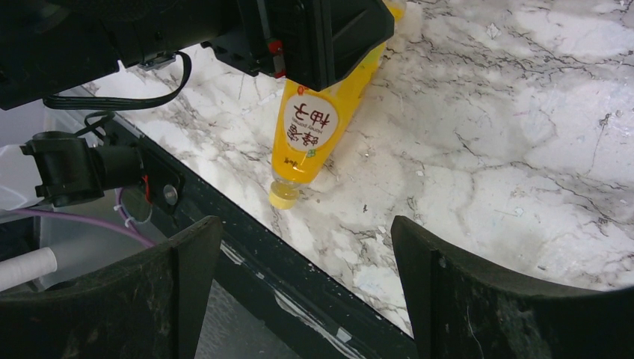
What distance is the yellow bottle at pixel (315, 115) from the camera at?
26.0cm
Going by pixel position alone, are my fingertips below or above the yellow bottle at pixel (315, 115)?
below
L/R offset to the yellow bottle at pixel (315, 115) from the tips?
right 0.5cm
